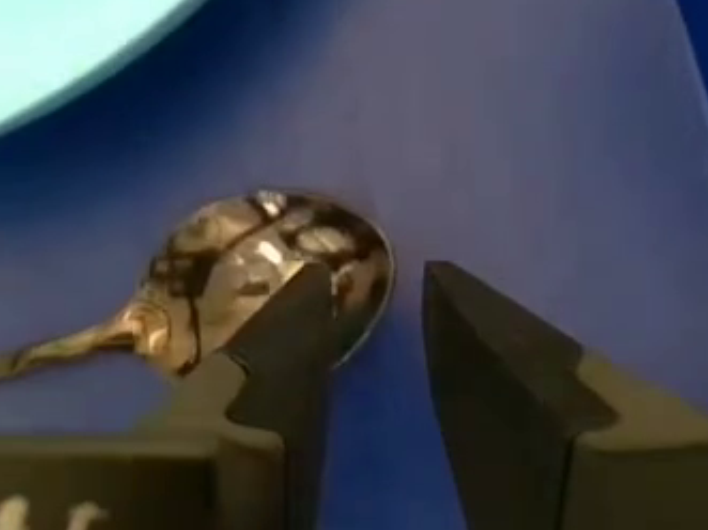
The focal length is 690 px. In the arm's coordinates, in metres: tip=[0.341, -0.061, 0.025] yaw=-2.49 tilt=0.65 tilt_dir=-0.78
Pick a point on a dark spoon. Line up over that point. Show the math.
Dark spoon: at (259, 257)
Spot straight below the gripper: (375, 301)
Offset right in the image ≈ -0.022 m
Offset up in the image ≈ 0.008 m
Image right, in the arm's axes = (cos(yaw), sin(yaw)) = (cos(-2.49), sin(-2.49)) = (-0.795, -0.606)
Image up, in the arm's axes = (-sin(yaw), cos(yaw)) = (0.606, -0.795)
Move = offset right × image right + offset up × image up = -0.022 × (-0.795, -0.606) + 0.008 × (0.606, -0.795) = (0.022, 0.007) m
New position = tip + move = (0.341, -0.061) + (0.022, 0.007) = (0.363, -0.054) m
Distance to move = √(0.022² + 0.007²) = 0.023 m
Lined up already (within 0.02 m)? 0.023 ≥ 0.02, so no
